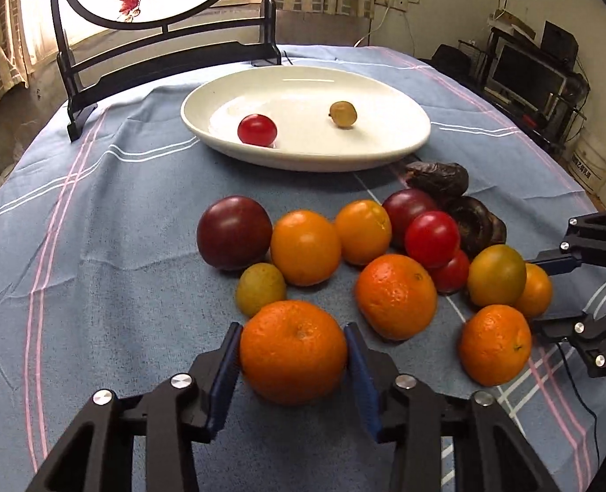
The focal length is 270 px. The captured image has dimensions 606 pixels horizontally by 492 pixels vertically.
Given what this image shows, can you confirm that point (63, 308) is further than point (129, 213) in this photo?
No

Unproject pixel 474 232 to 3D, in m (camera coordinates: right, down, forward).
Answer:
(0.113, -0.010, 0.153)

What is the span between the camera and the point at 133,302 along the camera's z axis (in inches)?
5.09

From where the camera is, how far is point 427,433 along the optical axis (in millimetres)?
51

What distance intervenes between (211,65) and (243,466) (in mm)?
497

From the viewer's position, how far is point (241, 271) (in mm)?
151

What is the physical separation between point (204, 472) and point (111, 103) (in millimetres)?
512

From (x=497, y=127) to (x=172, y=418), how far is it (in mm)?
550

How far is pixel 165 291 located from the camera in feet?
0.454

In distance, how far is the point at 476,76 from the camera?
110.6 cm

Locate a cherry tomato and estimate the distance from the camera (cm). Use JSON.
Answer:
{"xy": [257, 130], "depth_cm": 19.8}

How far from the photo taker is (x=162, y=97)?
318 millimetres

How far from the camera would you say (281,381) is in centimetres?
8.8

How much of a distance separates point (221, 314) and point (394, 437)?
0.102 metres

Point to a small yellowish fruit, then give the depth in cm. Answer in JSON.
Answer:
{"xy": [343, 114], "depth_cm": 24.7}

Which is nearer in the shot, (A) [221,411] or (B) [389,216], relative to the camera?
(A) [221,411]

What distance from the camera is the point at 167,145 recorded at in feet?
0.781

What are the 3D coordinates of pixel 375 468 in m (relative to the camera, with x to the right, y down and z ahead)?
(0.034, 0.098, 0.087)

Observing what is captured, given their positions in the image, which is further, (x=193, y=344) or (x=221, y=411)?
(x=193, y=344)

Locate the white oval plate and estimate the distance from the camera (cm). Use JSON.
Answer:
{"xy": [306, 163], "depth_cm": 17.7}
